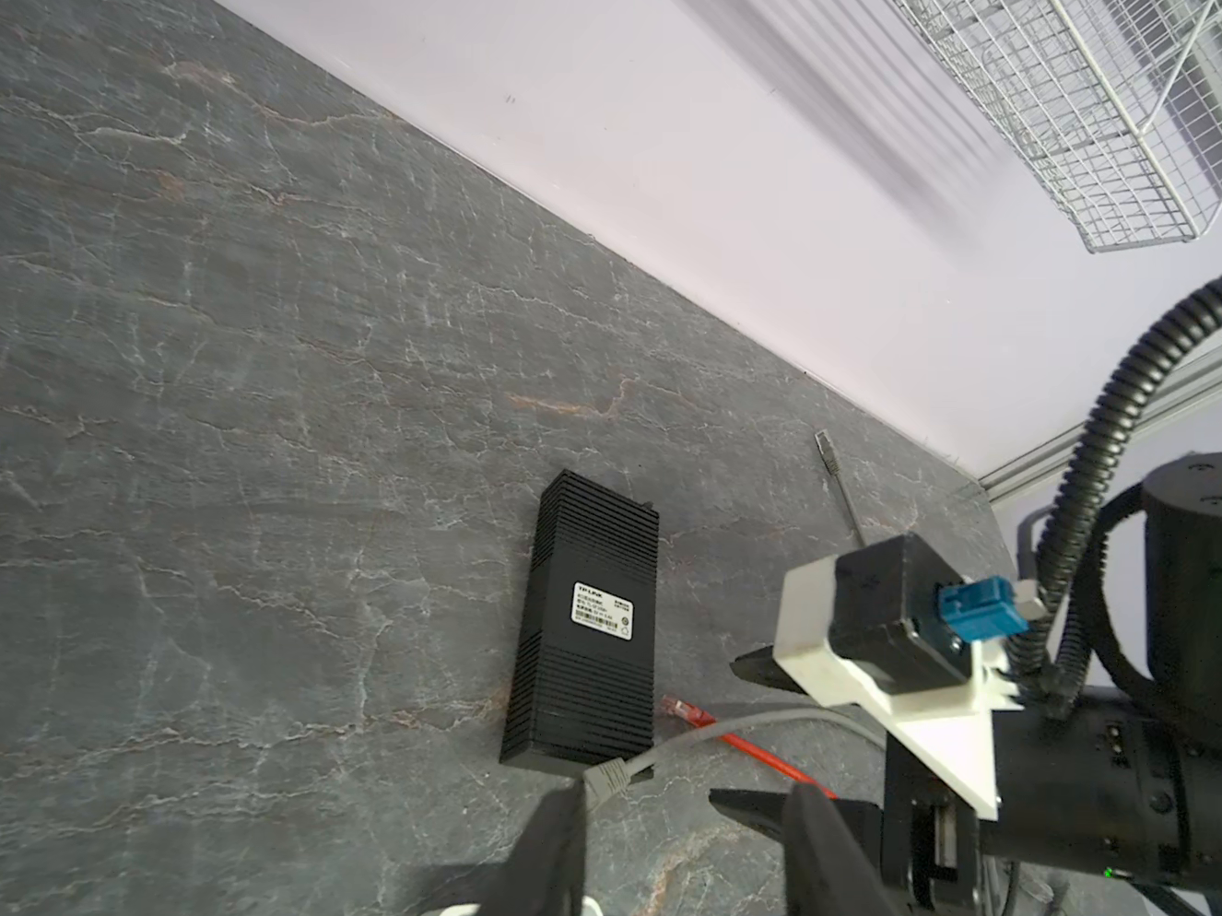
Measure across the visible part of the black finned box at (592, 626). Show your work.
True size ≈ 6.9 cm
Edges: (524, 616), (654, 636)
Size in pixels = √((654 − 524)² + (636 − 616)²) = 132 px
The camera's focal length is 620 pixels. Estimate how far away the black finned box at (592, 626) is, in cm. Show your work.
Depth = focal length × true size ÷ size in pixels = 620 × 6.9 ÷ 132 = 32.4 cm
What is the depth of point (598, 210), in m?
0.529
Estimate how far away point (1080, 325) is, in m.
0.697
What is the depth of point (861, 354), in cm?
69.3
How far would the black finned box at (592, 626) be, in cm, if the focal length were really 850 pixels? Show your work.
Depth = focal length × true size ÷ size in pixels = 850 × 6.9 ÷ 132 = 44.4 cm
